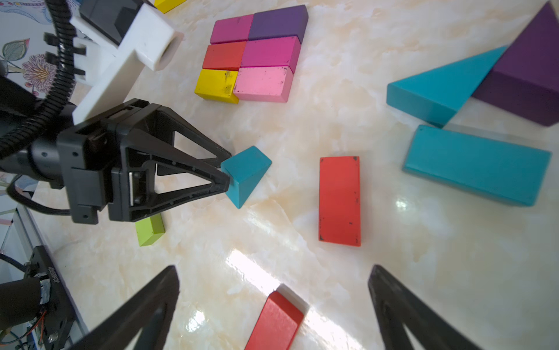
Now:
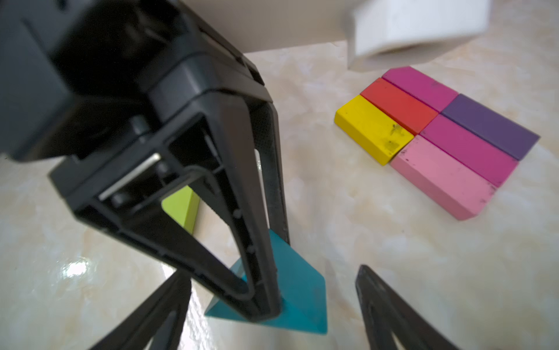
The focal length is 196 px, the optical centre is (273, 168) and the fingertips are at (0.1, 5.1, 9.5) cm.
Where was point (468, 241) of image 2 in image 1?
[294, 111]
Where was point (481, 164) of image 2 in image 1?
[276, 56]
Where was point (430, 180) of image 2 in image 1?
[253, 93]
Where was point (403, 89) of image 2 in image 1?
[223, 41]
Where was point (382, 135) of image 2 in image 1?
[221, 86]
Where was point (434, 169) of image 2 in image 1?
[253, 83]
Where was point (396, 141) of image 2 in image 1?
[229, 84]
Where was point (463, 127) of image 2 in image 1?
[262, 38]
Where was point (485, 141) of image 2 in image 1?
[275, 38]
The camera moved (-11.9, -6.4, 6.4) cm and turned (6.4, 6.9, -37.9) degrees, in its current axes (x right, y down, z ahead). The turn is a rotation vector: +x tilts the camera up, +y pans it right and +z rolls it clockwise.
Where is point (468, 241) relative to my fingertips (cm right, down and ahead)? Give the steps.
Same point in image 1: (294, 111)
Lens distortion: small
Without the rotation = (294, 111) rotated by (-6.4, -6.9, 37.9) degrees = (294, 150)
Disparity in x = 294 - 468 = -174 px
Pixels from centre = 294 - 273 = 21 px
Depth = (focal length · move right - pixels from centre · move ahead) / disparity = (196 · (-11.9) - 21 · 6.4) / (-174) = (-2332.4 - 134.4) / (-174) = -2466.8 / (-174) = 14.2 cm
Right of the camera ≈ 14.2 cm
Down from the camera ≈ 4.9 cm
Offset = (right, down, depth) - fingertips = (14.2, 4.9, 14.2) - (0.1, 5.1, 9.5) = (14.1, -0.2, 4.7) cm
Between the fingers? no
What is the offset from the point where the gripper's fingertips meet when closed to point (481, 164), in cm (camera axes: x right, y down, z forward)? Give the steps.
Same point in image 1: (276, 56)
Lens distortion: small
Without the rotation = (276, 56) rotated by (-6.4, -6.9, 37.9) degrees = (312, 100)
Disparity in x = 312 - 481 = -169 px
Pixels from centre = 312 - 273 = 39 px
Depth = (focal length · move right - pixels from centre · move ahead) / disparity = (196 · (-11.9) - 39 · 6.4) / (-169) = (-2332.4 - 249.6) / (-169) = -2582 / (-169) = 15.3 cm
Right of the camera ≈ 16.4 cm
Down from the camera ≈ -0.3 cm
Offset = (right, down, depth) - fingertips = (16.4, -0.3, 15.3) - (0.1, 5.1, 9.5) = (16.3, -5.4, 5.8) cm
Between the fingers? no
